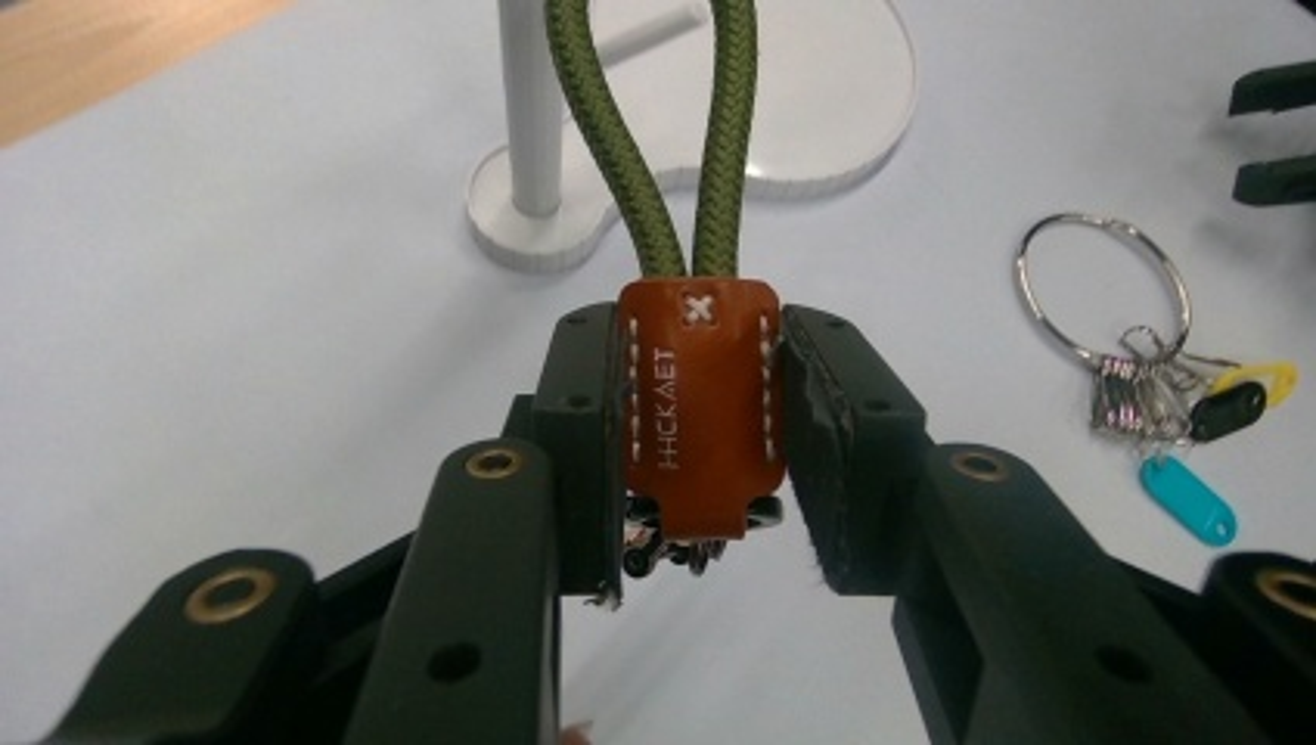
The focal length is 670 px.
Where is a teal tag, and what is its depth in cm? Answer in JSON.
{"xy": [1202, 513], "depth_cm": 29.0}
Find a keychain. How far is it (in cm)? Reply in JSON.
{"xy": [1177, 398], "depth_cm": 30.8}
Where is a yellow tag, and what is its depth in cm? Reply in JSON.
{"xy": [1274, 374], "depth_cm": 31.1}
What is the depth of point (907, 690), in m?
0.25
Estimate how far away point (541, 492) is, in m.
0.07
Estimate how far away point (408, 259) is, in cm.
27.5
